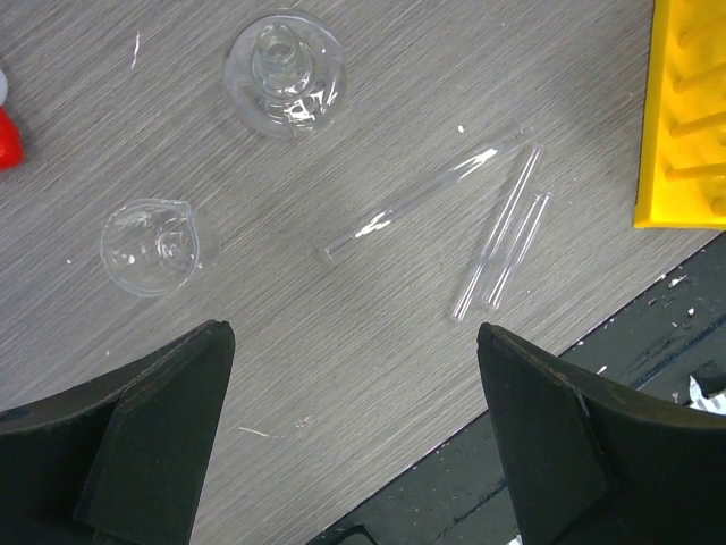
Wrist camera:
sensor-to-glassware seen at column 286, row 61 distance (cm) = 25.2
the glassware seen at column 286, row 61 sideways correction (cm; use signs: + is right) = -3.9
